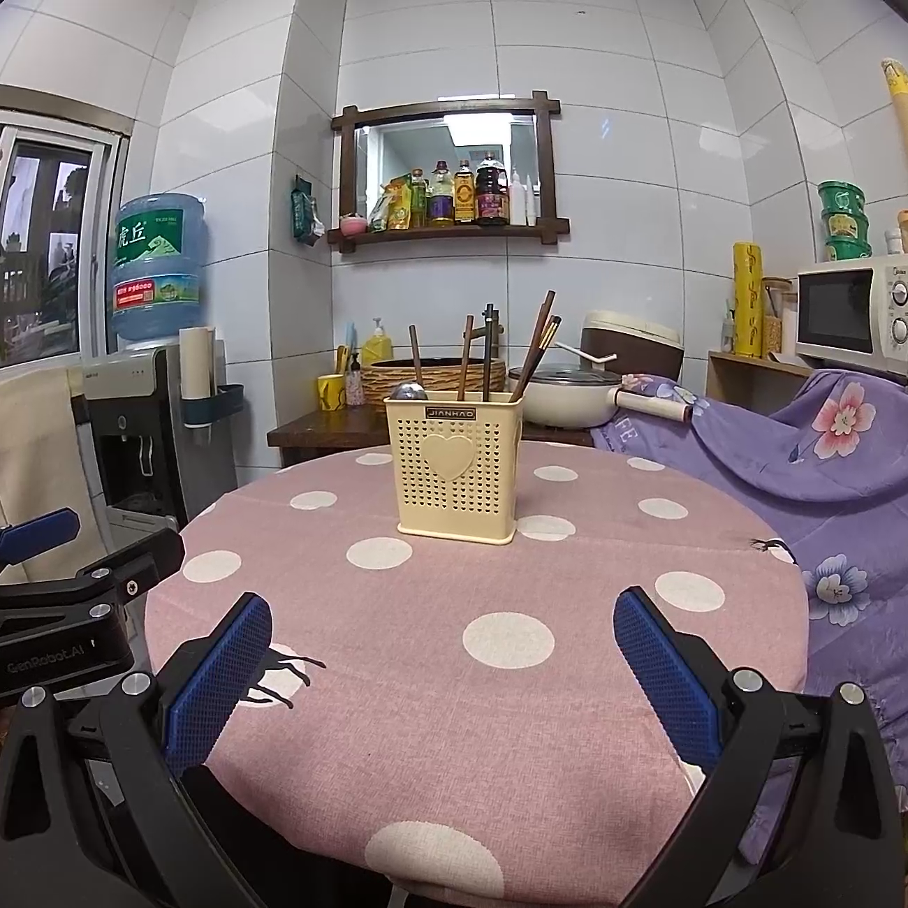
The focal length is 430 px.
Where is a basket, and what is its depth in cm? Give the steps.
Position in the image: (453, 487)
Edge pixels: (393, 466), (515, 469)
Size in pixels = √((515 − 393)² + (469 − 466)²) = 122 px
Physical size ≈ 13.2 cm
Distance = focal length × physical size / size in pixels = 430 × 13.2 / 122 = 46.5 cm
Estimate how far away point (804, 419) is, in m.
0.661
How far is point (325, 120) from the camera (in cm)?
107.7
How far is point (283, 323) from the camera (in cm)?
107.8
